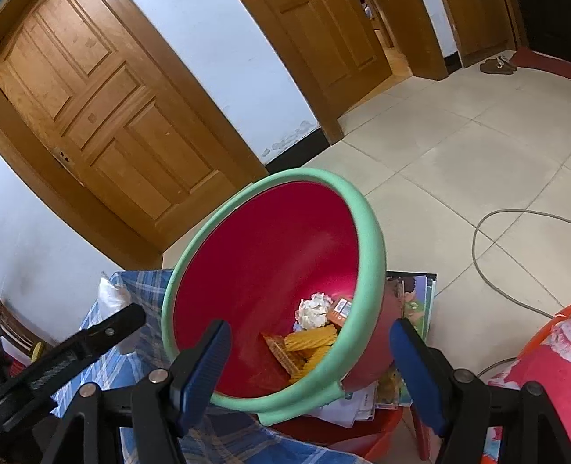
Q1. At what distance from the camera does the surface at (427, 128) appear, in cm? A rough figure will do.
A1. Approximately 107 cm.

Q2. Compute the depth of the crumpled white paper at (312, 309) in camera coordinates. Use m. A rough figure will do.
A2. Approximately 0.41 m.

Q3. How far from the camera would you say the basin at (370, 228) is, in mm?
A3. Approximately 186 mm.

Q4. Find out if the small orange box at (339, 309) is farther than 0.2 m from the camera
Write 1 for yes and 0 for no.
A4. 1

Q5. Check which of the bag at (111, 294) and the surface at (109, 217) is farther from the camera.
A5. The surface at (109, 217).

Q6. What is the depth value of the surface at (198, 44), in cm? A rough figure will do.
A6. Approximately 90 cm.

